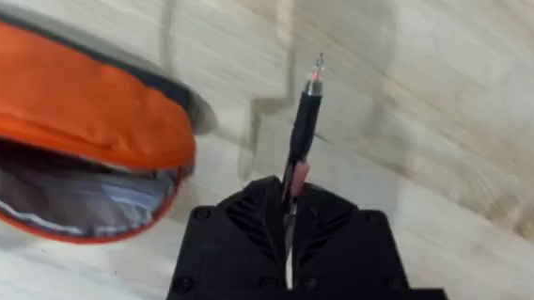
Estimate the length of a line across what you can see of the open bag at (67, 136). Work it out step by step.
True size ≈ 12.7 cm
Edges: (30, 232), (100, 53)
Apparent size = √((100 − 30)² + (232 − 53)²) = 192 px
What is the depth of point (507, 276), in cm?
34.5
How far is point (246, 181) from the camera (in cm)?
29.3
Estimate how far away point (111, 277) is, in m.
0.350
